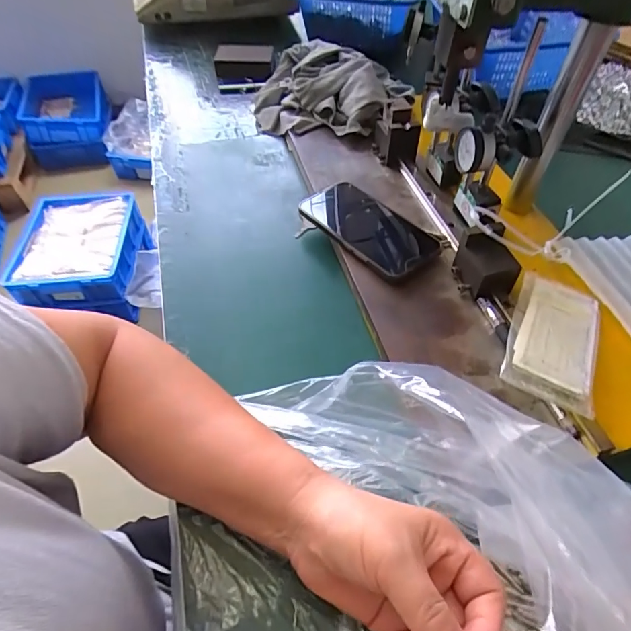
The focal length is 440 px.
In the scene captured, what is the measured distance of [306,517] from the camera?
24.6 centimetres

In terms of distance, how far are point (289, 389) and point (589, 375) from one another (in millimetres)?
246

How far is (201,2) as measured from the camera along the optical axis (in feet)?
3.087

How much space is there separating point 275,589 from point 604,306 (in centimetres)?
37.7

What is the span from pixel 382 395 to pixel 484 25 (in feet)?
0.960

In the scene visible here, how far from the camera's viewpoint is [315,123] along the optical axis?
64.3 centimetres

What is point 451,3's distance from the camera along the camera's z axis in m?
0.348

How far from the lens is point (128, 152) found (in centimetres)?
201.1

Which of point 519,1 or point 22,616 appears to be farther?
point 519,1

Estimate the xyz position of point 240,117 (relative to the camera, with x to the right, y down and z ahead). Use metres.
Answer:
(-0.117, -0.317, 0.727)

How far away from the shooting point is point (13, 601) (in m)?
0.180

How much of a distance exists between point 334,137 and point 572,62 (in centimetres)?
31.4

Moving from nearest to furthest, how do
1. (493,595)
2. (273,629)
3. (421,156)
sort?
1. (493,595)
2. (273,629)
3. (421,156)

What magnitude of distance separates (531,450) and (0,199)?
7.190 feet

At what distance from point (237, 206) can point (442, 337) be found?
318 mm

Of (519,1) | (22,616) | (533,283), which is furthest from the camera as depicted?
(533,283)

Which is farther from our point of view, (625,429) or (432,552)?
(625,429)

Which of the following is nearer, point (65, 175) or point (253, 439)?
point (253, 439)

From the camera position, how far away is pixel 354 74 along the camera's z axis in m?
0.623

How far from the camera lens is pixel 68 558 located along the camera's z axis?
0.703 feet

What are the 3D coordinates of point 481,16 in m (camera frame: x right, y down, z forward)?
(0.124, -0.221, 0.329)

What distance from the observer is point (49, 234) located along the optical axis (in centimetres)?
148.6

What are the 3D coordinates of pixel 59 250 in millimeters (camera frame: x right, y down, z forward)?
(-819, -203, 1469)
